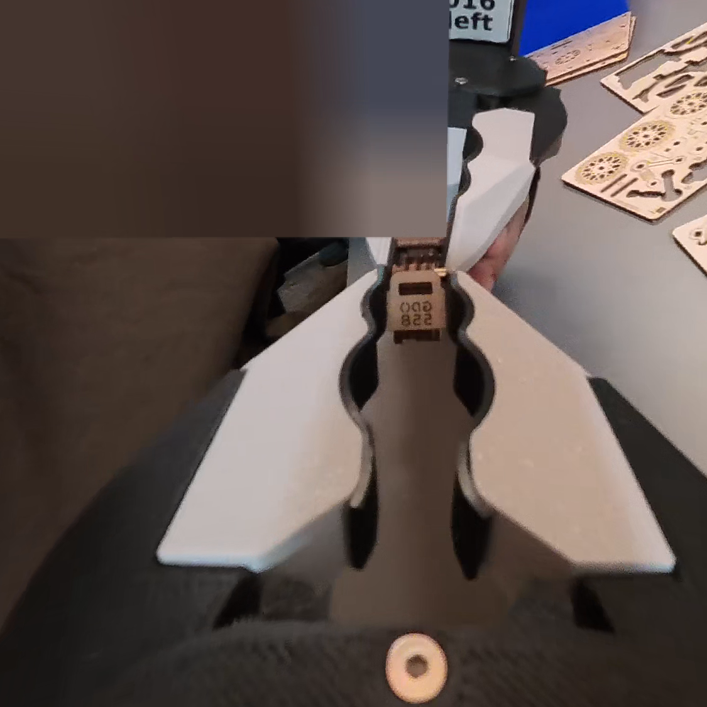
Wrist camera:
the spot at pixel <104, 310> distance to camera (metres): 0.215
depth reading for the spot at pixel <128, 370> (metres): 0.212
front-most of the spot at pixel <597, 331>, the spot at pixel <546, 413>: spot at pixel <546, 413>
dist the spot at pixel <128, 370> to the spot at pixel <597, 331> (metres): 0.205
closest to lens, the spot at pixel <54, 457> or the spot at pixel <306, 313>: spot at pixel <54, 457>
